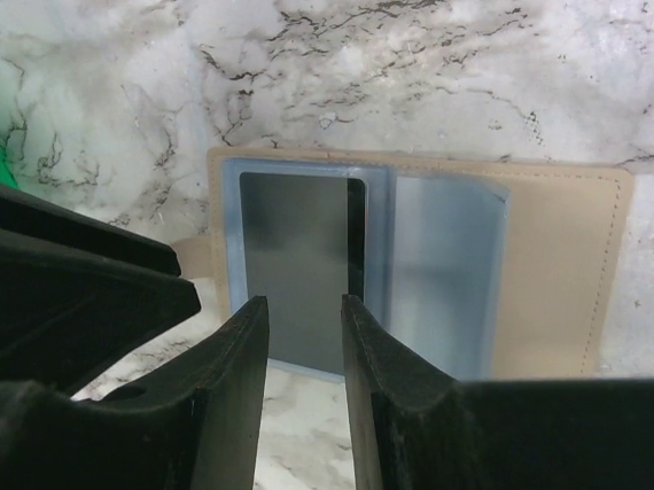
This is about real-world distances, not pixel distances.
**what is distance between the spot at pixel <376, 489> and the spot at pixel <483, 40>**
approximately 13.5cm

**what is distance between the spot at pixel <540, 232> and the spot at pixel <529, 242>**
approximately 0.5cm

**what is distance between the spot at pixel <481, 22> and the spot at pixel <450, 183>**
approximately 5.2cm

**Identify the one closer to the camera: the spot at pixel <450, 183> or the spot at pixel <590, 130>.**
the spot at pixel <590, 130>

